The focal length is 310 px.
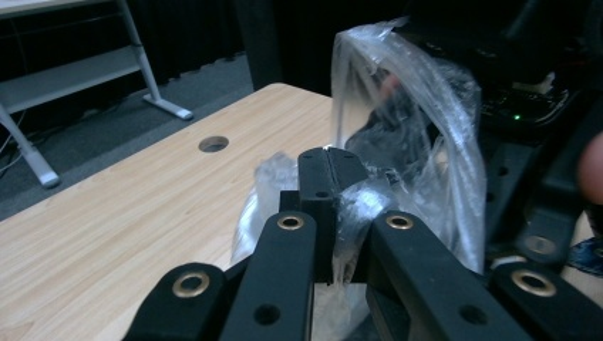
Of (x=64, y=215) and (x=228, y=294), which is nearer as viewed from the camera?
(x=228, y=294)

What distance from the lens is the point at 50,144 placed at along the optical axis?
5.752ft

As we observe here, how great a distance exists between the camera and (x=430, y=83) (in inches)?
4.33

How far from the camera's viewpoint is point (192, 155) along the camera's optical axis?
492 millimetres

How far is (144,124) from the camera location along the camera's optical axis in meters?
1.91

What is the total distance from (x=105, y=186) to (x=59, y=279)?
0.15m

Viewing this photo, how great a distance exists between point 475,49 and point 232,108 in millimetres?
559

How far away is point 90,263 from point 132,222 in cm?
6.4

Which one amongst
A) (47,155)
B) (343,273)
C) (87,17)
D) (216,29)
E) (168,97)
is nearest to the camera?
(343,273)

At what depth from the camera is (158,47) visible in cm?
219.3

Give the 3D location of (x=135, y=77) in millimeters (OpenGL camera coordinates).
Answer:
(-1179, 665, -2180)

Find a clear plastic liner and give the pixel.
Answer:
[418,142]

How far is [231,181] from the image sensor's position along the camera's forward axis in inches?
17.27

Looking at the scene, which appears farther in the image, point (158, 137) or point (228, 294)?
point (158, 137)

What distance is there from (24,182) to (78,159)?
0.799ft

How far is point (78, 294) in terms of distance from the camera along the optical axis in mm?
308

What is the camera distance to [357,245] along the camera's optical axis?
0.09 m

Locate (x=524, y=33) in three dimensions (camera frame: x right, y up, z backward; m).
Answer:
(0.059, 0.036, -0.081)
